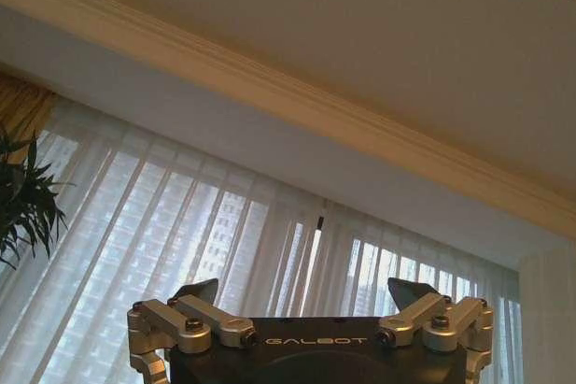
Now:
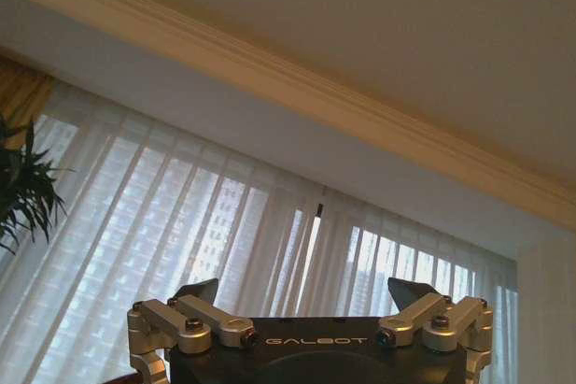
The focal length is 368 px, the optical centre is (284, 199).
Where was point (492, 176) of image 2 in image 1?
[492, 186]
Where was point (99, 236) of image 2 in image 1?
[98, 254]
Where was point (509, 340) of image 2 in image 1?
[513, 353]
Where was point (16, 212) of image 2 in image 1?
[17, 227]
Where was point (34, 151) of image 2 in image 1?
[35, 166]
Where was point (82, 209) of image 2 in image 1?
[81, 226]
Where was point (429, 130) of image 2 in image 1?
[429, 142]
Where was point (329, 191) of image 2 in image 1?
[329, 203]
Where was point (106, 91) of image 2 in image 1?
[107, 107]
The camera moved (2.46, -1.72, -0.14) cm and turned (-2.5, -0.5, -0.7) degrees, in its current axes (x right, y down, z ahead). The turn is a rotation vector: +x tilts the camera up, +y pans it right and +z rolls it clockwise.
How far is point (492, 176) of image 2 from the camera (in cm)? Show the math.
In image 1: (492, 186)
Lens distortion: small
With the camera's turn undone = (492, 186) rotated by (2.5, 0.5, 0.7) degrees = (497, 172)
Shift in x = 497 − 492 = 5 px, too small to triangulate
Estimated depth ≈ 202.8 cm
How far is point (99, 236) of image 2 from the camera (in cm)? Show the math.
In image 1: (98, 254)
Lens distortion: small
With the camera's turn undone = (98, 254) rotated by (2.5, 0.5, 0.7) degrees = (102, 235)
Shift in x = 102 − 99 = 3 px, too small to triangulate
Estimated depth ≈ 218.0 cm
